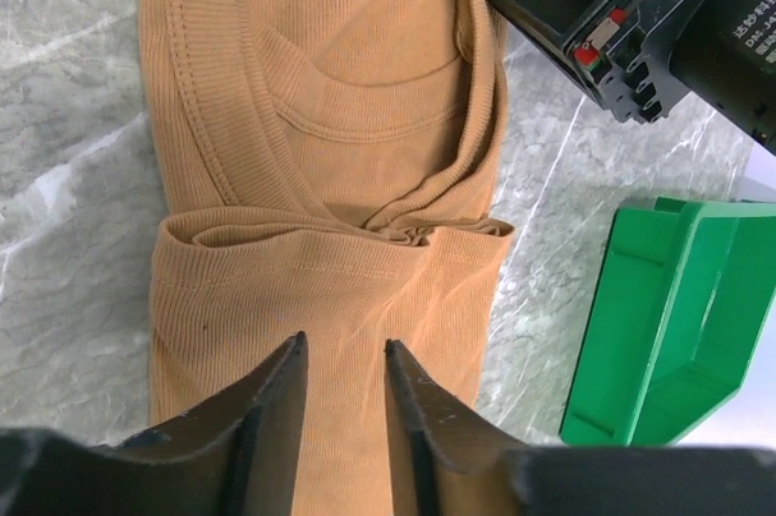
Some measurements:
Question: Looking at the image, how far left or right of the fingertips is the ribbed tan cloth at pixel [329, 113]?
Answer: 1.0 centimetres to the left

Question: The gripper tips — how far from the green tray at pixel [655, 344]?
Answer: 32.2 centimetres

